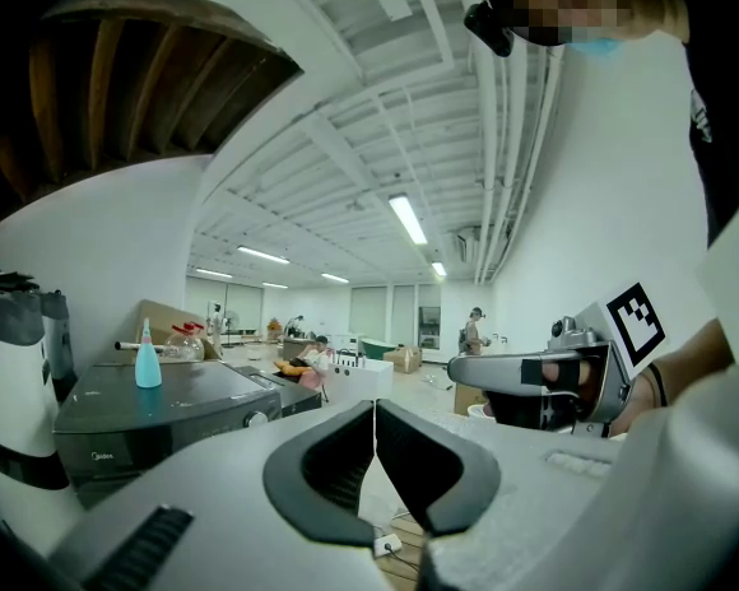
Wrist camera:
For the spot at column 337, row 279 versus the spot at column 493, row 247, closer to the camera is the spot at column 493, row 247.
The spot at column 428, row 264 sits 430 cm from the camera.
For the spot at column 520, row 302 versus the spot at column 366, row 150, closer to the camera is the spot at column 366, row 150.
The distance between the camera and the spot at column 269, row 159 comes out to 166 cm.
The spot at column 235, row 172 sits 149 cm from the camera.
